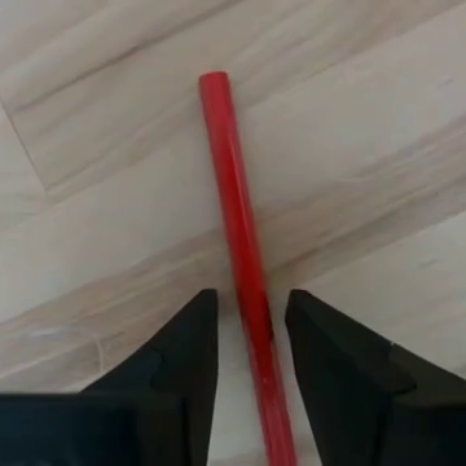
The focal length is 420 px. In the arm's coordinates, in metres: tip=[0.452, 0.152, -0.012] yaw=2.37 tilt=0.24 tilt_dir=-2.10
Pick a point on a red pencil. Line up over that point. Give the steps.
Red pencil: pixel (238, 260)
Going straight down, the gripper lands at: (252, 306)
Offset right in the picture ≈ -0.003 m
Offset up in the picture ≈ 0.013 m
Picture right, in the arm's axes = (cos(yaw), sin(yaw)) = (cos(2.37), sin(2.37)) = (-0.717, 0.697)
Picture up, in the arm's axes = (-sin(yaw), cos(yaw)) = (-0.697, -0.717)
Move = offset right × picture right + offset up × picture up = -0.003 × (-0.717, 0.697) + 0.013 × (-0.697, -0.717) = (-0.007, -0.011) m
Target = tip + move = (0.452, 0.152) + (-0.007, -0.011) = (0.445, 0.141) m
Length of the move = √((-0.007)² + (-0.011)²) = 0.013 m
Lined up before the move (within 0.02 m)? 0.013 < 0.02, so yes
